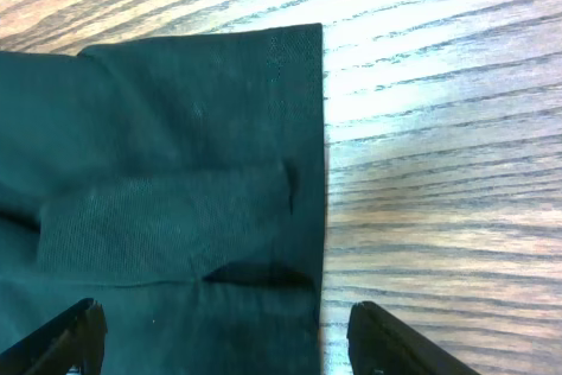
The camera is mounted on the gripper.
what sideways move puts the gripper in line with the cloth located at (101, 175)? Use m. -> 0.054 meters to the left
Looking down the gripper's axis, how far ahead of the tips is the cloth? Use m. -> 0.081 meters
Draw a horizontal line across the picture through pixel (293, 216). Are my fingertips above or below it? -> below
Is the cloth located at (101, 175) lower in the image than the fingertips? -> no
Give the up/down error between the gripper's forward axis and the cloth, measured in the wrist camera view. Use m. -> 0.004 meters up
